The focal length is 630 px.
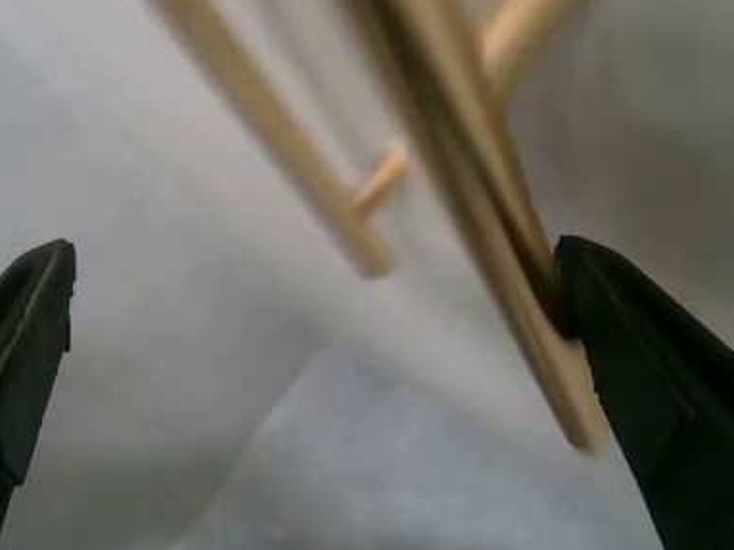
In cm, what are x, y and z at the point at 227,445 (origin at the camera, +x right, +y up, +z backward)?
(-18.0, -22.1, -80.2)

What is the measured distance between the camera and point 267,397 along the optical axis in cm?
81.7

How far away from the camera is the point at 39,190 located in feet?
1.570

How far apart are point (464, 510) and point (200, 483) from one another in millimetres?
331

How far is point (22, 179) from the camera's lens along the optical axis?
0.463 metres

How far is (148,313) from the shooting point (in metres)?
0.635

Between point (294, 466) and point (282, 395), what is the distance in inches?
3.61

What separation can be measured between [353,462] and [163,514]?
0.819 feet

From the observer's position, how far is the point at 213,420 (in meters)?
0.767

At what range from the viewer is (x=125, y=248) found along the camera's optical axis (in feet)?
1.904

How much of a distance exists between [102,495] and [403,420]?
0.365m

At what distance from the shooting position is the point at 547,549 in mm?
661

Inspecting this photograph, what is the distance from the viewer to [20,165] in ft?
1.500

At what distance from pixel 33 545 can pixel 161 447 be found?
0.565 feet

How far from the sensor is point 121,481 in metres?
0.703

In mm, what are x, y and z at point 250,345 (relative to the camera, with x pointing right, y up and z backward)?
(-141, -86, -756)

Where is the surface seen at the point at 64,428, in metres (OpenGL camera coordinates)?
(-0.312, -0.160, -0.618)
